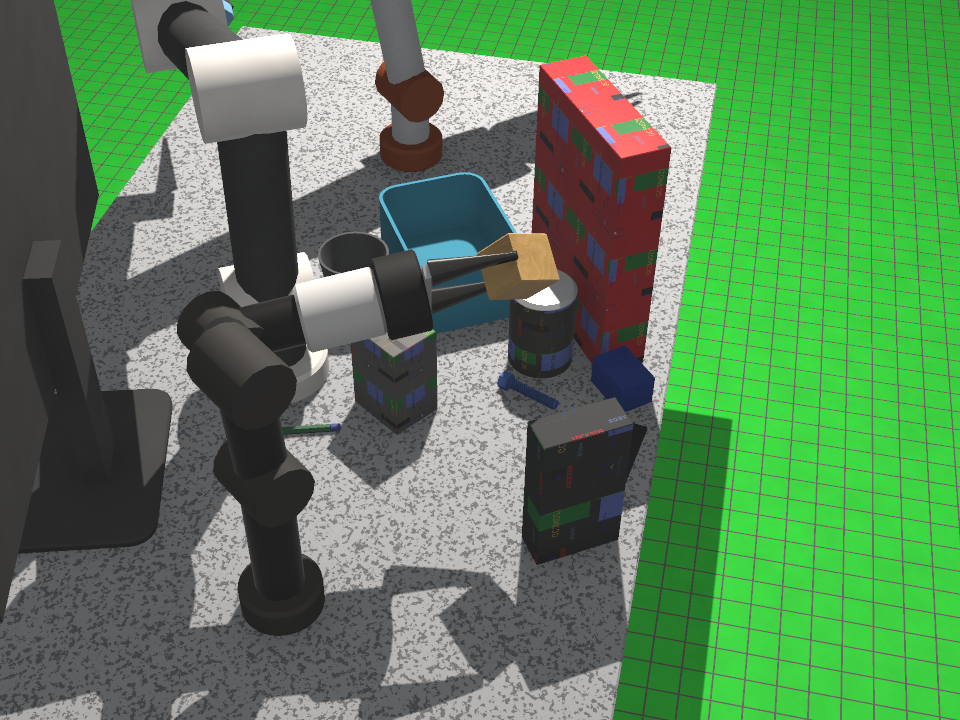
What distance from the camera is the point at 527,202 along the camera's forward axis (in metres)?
1.71

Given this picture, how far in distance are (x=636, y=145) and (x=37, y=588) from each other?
728 mm

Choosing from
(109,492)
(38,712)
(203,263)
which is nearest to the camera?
(38,712)

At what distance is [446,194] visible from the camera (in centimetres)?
161.9

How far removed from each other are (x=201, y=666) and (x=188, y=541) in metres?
0.15

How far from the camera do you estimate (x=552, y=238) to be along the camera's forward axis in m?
1.49

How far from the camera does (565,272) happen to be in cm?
147.8

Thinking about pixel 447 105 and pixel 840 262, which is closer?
pixel 447 105

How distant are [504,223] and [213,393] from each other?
2.058 feet

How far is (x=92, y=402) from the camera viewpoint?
1.27 metres

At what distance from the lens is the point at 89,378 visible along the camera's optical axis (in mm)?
1263

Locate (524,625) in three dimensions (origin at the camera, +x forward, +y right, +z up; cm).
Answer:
(120.9, 4.2, -25.0)

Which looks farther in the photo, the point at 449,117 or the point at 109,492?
the point at 449,117

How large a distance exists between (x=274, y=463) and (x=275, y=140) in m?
0.32

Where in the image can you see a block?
(623, 378)

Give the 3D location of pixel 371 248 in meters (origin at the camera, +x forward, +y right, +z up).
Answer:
(1.521, -0.129, 0.132)

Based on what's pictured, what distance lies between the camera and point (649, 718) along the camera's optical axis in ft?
6.25

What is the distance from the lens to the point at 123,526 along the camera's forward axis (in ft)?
4.20
